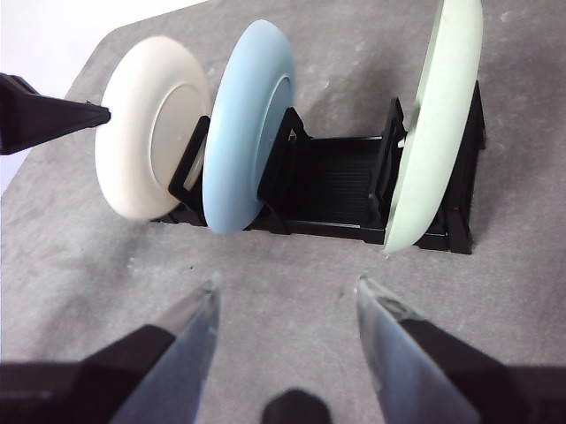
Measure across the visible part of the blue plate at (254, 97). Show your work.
True size ≈ 18.0 cm
Edge pixels: (216, 231), (275, 27)
Size in the image = √((275 − 216)² + (231 − 27)²) = 212 px
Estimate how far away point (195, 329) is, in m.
0.10
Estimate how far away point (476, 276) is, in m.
0.33
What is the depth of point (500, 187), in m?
0.35
